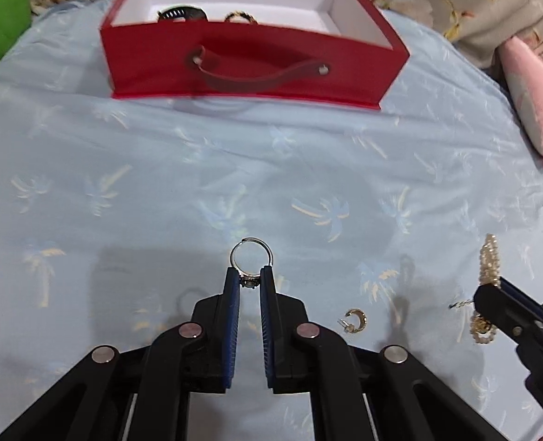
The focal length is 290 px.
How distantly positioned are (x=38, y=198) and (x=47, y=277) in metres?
0.08

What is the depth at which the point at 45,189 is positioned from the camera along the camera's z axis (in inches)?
7.51

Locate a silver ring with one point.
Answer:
(250,255)

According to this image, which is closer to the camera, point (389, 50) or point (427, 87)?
point (389, 50)

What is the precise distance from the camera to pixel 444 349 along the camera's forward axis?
19.6 cm

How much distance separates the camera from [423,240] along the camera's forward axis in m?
0.25

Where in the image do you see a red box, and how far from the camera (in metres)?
(249, 67), 0.256 metres

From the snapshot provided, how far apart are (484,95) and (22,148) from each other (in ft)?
2.70

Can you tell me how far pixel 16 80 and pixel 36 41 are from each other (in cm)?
10.4

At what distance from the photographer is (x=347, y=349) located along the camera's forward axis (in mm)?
72

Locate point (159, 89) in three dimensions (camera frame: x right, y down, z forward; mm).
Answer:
(-118, -139, 264)

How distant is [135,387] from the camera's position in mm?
63

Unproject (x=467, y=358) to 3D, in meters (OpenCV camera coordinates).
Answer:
(0.182, 0.130, 0.195)

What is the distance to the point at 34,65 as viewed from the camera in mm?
259

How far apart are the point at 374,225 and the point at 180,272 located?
16.6 cm

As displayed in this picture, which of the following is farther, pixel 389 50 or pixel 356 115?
pixel 356 115

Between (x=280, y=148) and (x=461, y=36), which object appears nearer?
(x=280, y=148)

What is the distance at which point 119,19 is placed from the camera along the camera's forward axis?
0.734ft

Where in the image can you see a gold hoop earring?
(356, 320)

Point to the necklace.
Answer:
(489,259)

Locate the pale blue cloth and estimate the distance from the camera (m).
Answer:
(63, 225), 0.182 m

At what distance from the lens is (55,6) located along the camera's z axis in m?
0.32
